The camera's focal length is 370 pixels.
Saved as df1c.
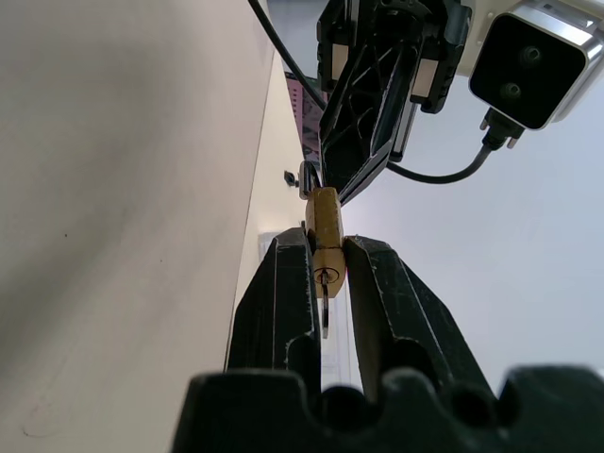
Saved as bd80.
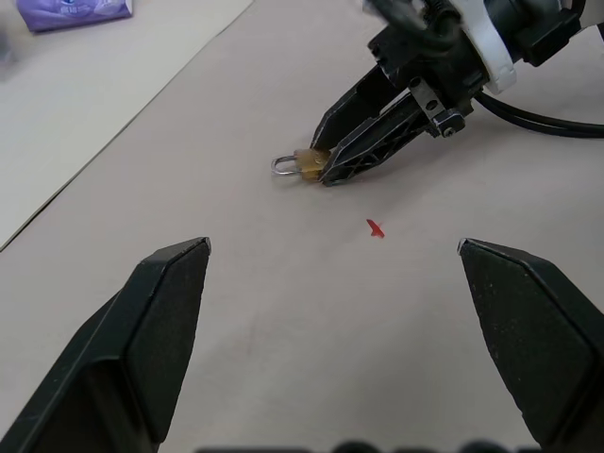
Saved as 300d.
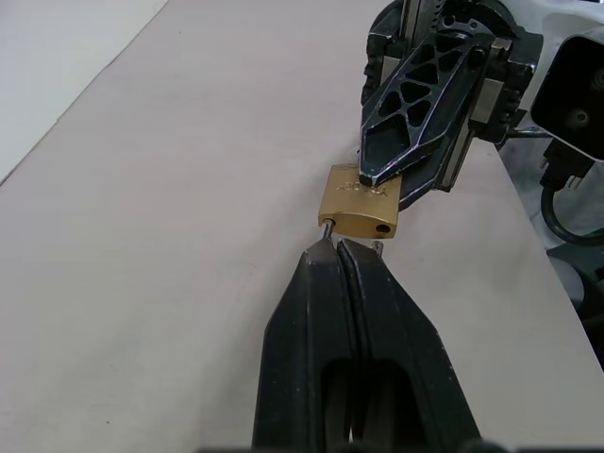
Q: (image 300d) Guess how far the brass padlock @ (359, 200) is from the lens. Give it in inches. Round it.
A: 4 in
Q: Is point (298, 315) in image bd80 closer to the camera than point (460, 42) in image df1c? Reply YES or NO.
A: NO
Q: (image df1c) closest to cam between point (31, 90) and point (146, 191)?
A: point (31, 90)
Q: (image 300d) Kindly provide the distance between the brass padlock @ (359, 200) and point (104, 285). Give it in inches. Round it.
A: 6 in
